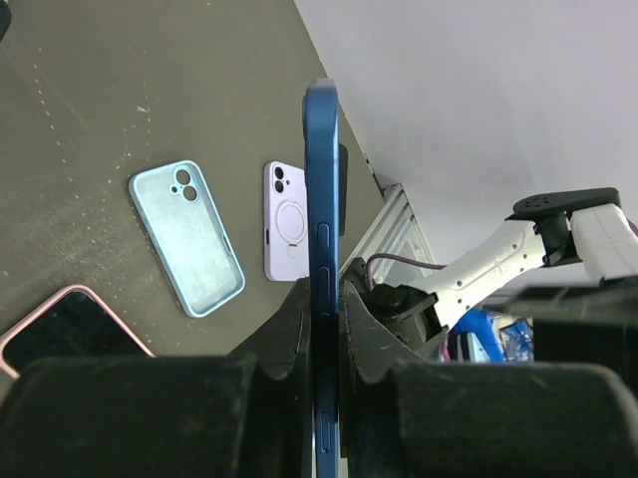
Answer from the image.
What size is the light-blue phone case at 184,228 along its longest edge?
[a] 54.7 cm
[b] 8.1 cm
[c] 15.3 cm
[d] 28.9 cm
[c] 15.3 cm
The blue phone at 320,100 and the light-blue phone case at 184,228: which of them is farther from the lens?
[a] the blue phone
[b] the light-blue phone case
[b] the light-blue phone case
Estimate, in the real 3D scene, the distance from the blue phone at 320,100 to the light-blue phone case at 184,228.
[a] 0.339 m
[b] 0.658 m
[a] 0.339 m
